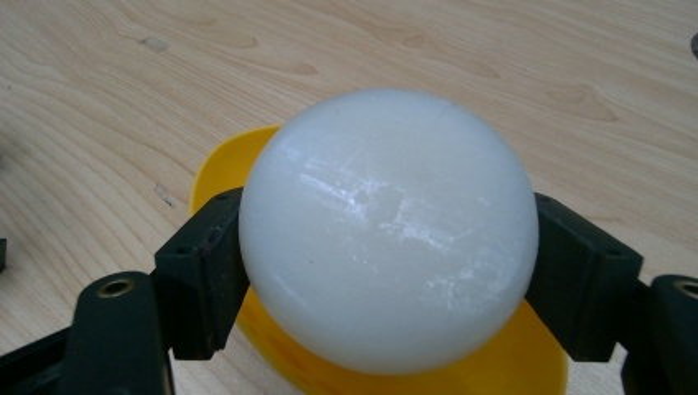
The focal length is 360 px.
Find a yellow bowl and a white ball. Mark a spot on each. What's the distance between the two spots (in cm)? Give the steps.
Yellow bowl: at (517, 366), depth ≈ 9.2 cm
White ball: at (389, 218), depth ≈ 6.8 cm
Offset across the image ≈ 5.4 cm
Depth offset = 9.2 - 6.8 = 2.4 cm
Total distance = √(offset across the image² + depth offset²) = √(5.4² + 2.4²) = 5.9 cm
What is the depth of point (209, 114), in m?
0.210
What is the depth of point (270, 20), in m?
0.249
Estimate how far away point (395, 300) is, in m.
0.064
